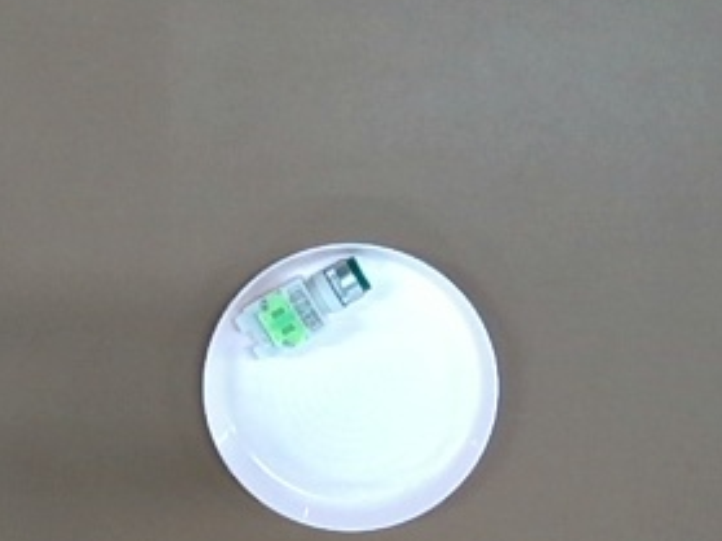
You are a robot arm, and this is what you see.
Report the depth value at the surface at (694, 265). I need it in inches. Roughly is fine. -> 25in
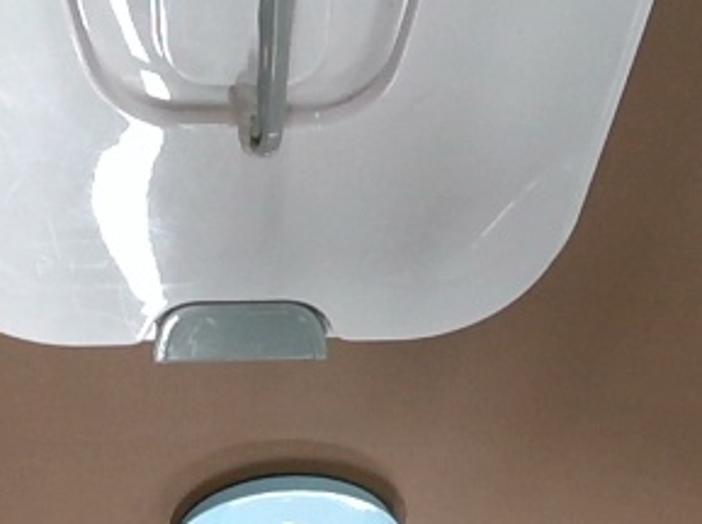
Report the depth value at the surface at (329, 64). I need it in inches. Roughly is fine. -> 11in
